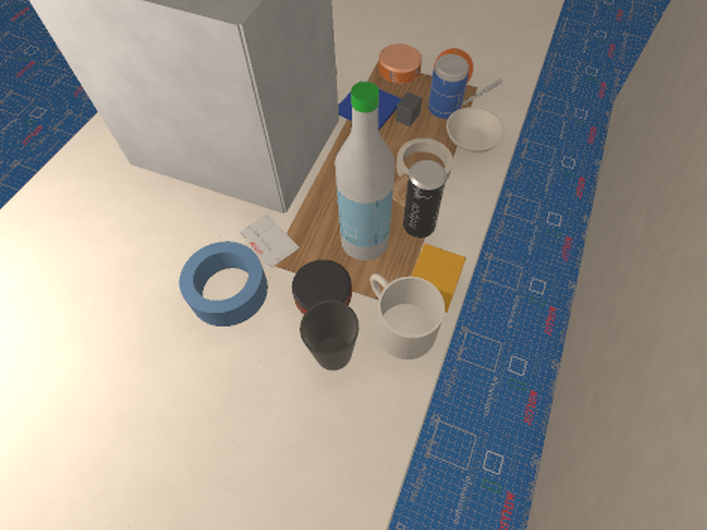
What's the extra depth of the block at pixel x=408, y=108 beyond the surface at x=321, y=267?
approximately 14.6 centimeters
Tell me if the surface at x=98, y=520 is farther away than the card at pixel x=268, y=240. (yes/no)
no
Ranking the surface at x=575, y=123 and the can at pixel x=321, y=283 by distance from the camera, which comes out farther?
the surface at x=575, y=123
Give me the depth of the surface at x=378, y=5.
approximately 108.2 centimeters
Looking at this photo, is the surface at x=189, y=151 or the surface at x=492, y=84 farther from where the picture was taken?
the surface at x=492, y=84
